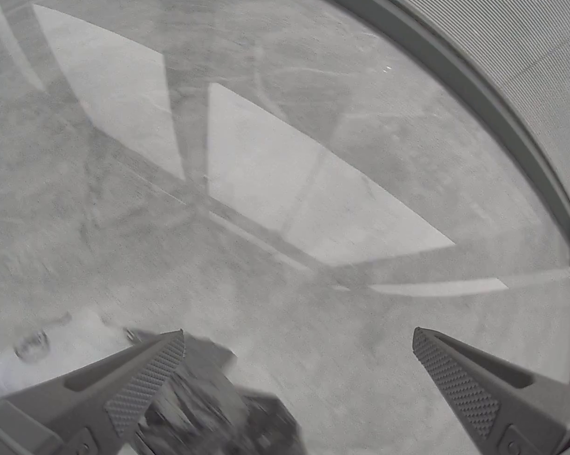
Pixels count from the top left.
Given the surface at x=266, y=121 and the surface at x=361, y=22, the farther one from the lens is the surface at x=361, y=22.
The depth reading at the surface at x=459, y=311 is 270 mm.
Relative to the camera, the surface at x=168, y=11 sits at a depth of 233 mm.
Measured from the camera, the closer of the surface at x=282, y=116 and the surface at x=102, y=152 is the surface at x=102, y=152.
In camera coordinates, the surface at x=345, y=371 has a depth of 214 mm.
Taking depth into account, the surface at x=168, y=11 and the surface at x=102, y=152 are 223 mm apart.
